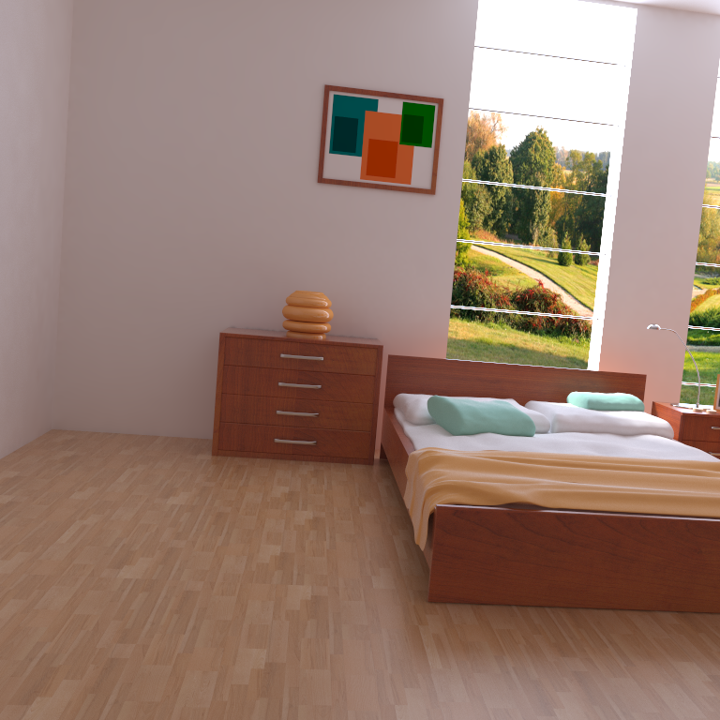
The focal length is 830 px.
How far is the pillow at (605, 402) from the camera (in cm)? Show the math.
Endpoints: (567, 400), (643, 402)
Physical size ≈ 39.5 cm
Size in the image = √((643 − 567)² + (402 − 400)²) = 76 px
Distance = focal length × physical size ÷ size in the image = 830 × 39.5 ÷ 76 = 431.4 cm
